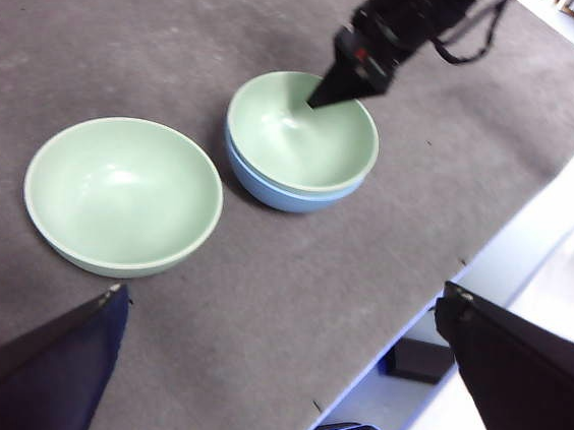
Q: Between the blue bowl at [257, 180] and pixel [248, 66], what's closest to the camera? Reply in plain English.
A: Looks like the blue bowl at [257, 180].
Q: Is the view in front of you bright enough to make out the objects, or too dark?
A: Bright enough
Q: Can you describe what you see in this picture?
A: A pale green bowl sits on a grey-brown surface beside another pale green bowl nested in a blue one, with a black robot gripper reaching in at the top and dark gripper fingers at the lower edges.
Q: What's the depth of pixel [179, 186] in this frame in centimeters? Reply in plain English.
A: The camera is 39.6 cm from pixel [179, 186].
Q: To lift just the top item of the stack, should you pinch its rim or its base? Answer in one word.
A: Rim
